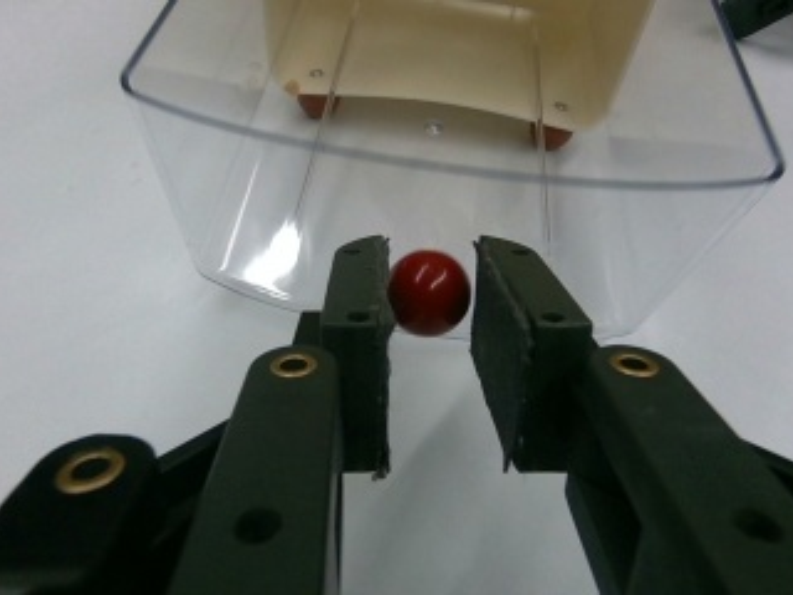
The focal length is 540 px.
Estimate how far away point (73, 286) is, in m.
0.150
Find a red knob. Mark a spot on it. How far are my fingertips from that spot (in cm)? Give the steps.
Where the fingertips would meet: pixel (442, 307), depth: about 11.2 cm
Red knob: pixel (429, 293), depth: about 10.5 cm
Forward = object depth - fingertip depth = 10.5 - 11.2 = -0.7 cm
Right of the fingertips: about -0.3 cm
Down from the fingertips: about -0.3 cm
Total distance = sqrt(forward^2 + right^2 + down^2) = sqrt((-0.7)^2 + (-0.3)^2 + (-0.3)^2) = 0.8 cm
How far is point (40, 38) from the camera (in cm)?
24.1
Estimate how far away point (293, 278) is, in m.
0.158
